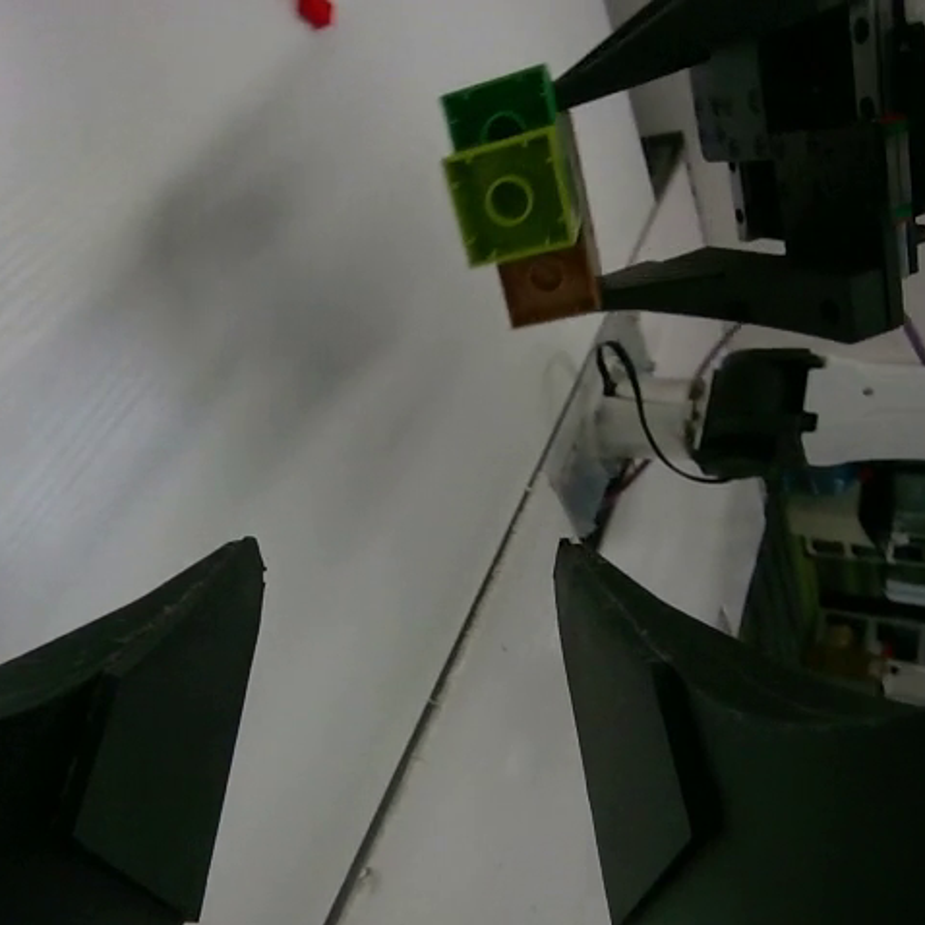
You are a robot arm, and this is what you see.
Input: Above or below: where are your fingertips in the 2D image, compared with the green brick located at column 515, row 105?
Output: below
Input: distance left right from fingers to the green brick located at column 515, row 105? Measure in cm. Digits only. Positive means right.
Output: +3.0
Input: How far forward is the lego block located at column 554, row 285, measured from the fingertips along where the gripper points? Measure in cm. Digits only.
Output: 13.5
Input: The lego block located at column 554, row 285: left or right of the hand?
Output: right
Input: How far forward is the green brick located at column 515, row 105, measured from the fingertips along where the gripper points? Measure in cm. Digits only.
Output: 14.1
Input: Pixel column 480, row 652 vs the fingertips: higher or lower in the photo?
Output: lower
